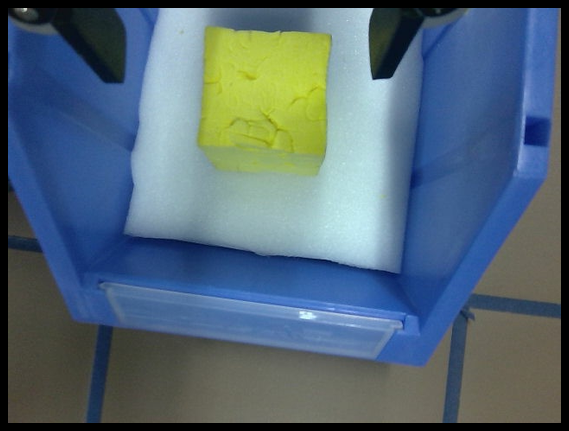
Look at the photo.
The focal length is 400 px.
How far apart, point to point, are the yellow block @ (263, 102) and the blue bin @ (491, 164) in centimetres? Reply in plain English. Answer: The distance of the yellow block @ (263, 102) from the blue bin @ (491, 164) is about 10.1 cm.
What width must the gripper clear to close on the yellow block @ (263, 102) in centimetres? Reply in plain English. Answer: The physical width of the yellow block @ (263, 102) comes out to 5.8 cm.
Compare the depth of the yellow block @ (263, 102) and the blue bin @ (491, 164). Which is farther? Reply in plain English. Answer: Comparing how far the yellow block @ (263, 102) and the blue bin @ (491, 164) are from the camera, the farther is the yellow block.
